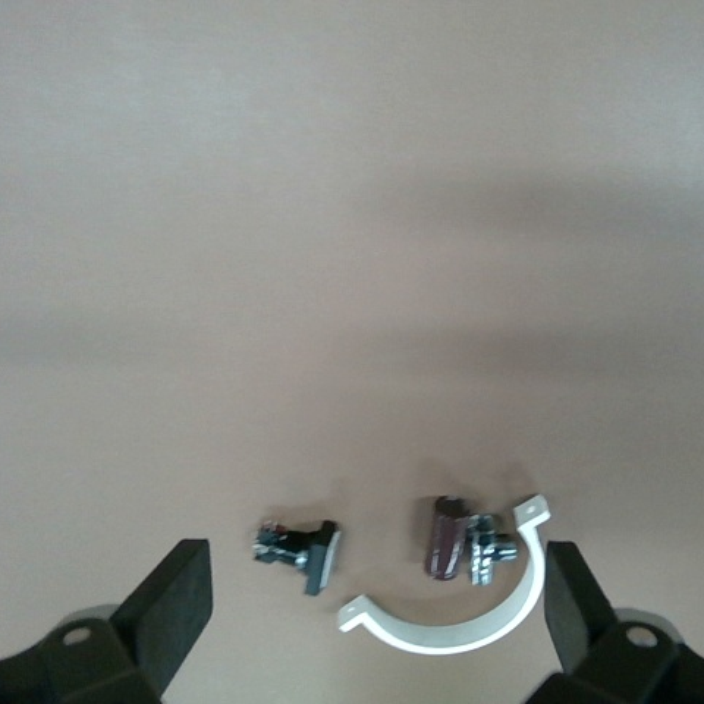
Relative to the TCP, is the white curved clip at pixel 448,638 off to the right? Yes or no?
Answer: Yes.
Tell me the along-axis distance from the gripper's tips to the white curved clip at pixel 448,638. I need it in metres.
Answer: 0.308 meters.
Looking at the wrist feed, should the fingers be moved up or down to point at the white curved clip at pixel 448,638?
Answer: Down.
